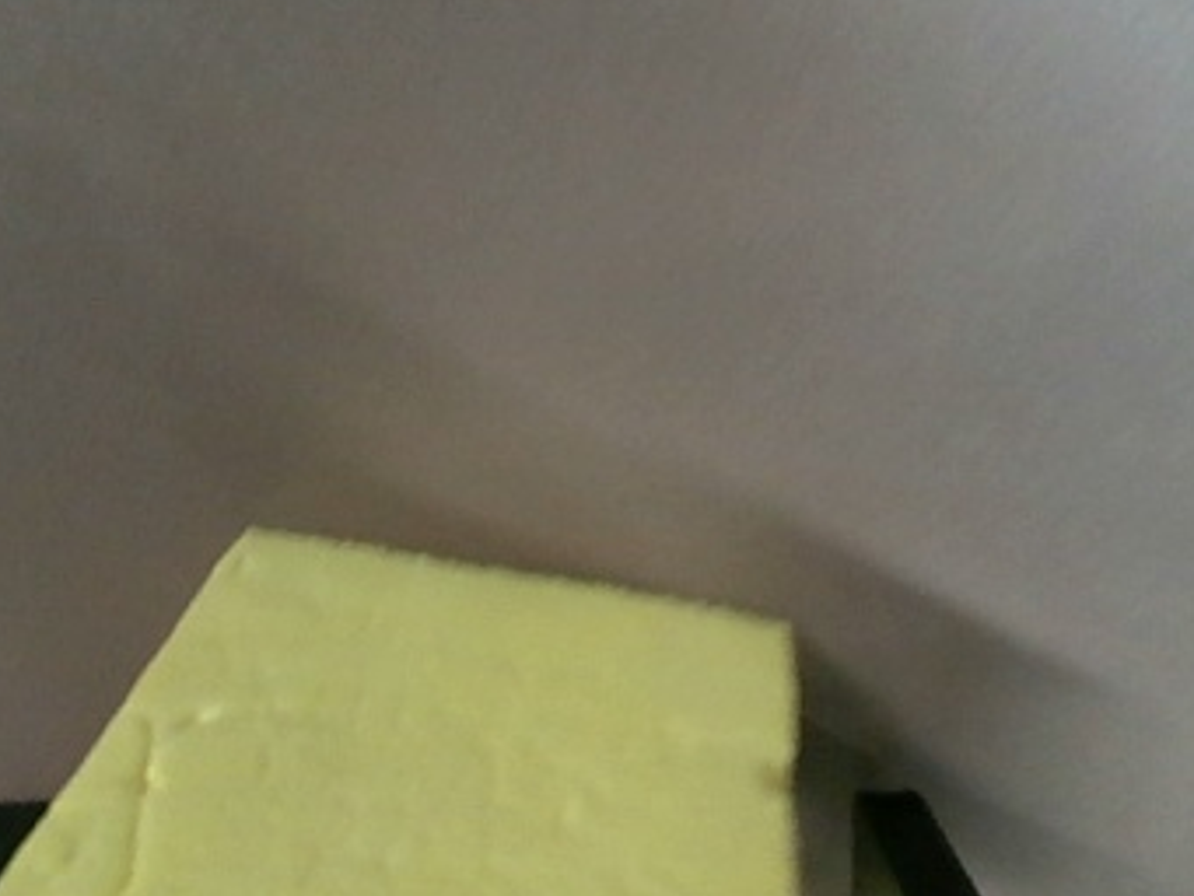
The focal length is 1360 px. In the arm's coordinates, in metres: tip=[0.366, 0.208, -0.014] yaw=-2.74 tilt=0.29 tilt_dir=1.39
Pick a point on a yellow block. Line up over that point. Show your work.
Yellow block: pixel (418, 859)
Spot straight below the gripper: (458, 813)
Offset right in the picture ≈ 0.009 m, after correcting for the viewing angle (in raw pixels, the point is left of the landing spot)
Offset up in the picture ≈ 0.040 m, after correcting for the viewing angle (in raw pixels, the point is below the landing spot)
Picture right, in the arm's axes = (cos(yaw), sin(yaw)) = (cos(-2.74), sin(-2.74)) = (-0.920, -0.391)
Picture up, in the arm's axes = (-sin(yaw), cos(yaw)) = (0.391, -0.920)
Move = offset right * picture right + offset up * picture up = 0.009 * (-0.920, -0.391) + 0.040 * (0.391, -0.920) = (0.007, -0.040) m
New position = tip + move = (0.366, 0.208) + (0.007, -0.040) = (0.373, 0.168) m
Distance to move = sqrt(0.007^2 + (-0.040)^2) = 0.041 m
Lined up to begin with (within 0.02 m)? 0.041 >= 0.02, so no
